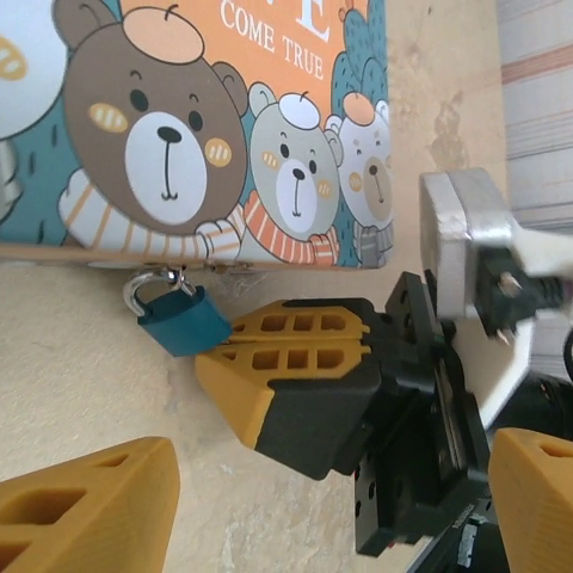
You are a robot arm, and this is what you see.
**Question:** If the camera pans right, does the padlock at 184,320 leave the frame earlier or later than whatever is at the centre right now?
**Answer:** earlier

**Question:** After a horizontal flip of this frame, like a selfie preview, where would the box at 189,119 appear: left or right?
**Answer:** right

